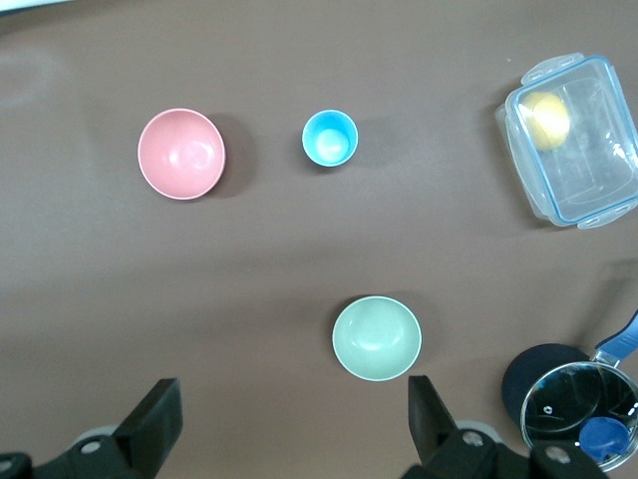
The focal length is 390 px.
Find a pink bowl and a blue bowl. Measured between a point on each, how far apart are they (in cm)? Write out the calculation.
Pink bowl: pixel (180, 149), depth ≈ 61.1 cm
Blue bowl: pixel (331, 135), depth ≈ 59.7 cm
Difference in the image plane ≈ 24.0 cm
Depth difference = 61.1 − 59.7 = 1.4 cm
Straight-line distance = √(difference in the image plane² + depth difference²) = √(24.0² + 1.4²) = 24.0 cm
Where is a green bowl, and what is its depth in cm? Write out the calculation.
Pixel: (377, 331)
Edges: (333, 338), (421, 338)
Apparent size = 421 − 333 = 88 px
True size ≈ 13.7 cm
Depth = focal length × true size / apparent size = 390 × 13.7 / 88 = 60.7 cm
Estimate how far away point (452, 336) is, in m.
0.629
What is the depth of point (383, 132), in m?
0.599
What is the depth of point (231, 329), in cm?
65.6
